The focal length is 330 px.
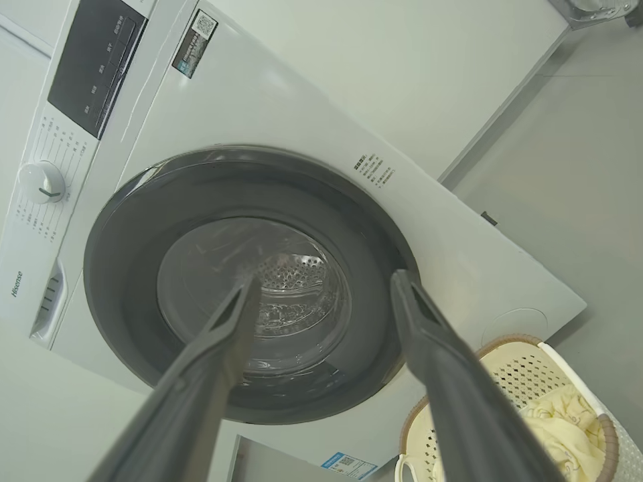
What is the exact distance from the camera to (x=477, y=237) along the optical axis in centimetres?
45.5

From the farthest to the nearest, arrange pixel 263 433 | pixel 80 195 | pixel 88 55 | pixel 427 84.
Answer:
1. pixel 427 84
2. pixel 263 433
3. pixel 80 195
4. pixel 88 55

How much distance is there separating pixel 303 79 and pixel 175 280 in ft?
1.104

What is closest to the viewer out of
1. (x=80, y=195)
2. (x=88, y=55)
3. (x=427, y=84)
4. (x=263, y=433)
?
(x=88, y=55)

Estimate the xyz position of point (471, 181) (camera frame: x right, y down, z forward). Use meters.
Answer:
(0.493, -0.194, 1.076)

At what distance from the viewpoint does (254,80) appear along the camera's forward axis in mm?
367

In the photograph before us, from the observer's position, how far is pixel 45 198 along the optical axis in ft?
1.402

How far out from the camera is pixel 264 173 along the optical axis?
0.377 metres

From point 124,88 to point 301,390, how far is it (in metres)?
0.500

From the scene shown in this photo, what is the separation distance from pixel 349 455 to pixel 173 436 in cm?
73.2

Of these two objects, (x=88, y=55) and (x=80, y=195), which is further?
(x=80, y=195)

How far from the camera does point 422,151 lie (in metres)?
1.047

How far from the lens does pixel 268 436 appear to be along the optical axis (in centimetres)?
63.9

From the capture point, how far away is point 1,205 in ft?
3.462

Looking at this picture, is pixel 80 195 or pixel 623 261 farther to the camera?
pixel 623 261

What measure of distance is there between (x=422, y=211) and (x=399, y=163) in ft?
0.246

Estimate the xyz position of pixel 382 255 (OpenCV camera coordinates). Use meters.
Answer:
(0.079, 0.019, 0.428)

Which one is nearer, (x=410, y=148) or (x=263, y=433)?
(x=263, y=433)

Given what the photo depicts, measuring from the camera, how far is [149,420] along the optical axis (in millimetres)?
66

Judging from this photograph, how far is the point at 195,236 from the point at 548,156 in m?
0.865

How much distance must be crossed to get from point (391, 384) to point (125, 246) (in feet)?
1.550

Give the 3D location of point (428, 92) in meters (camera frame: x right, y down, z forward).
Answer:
(0.318, -0.443, 0.976)

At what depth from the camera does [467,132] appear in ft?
3.370
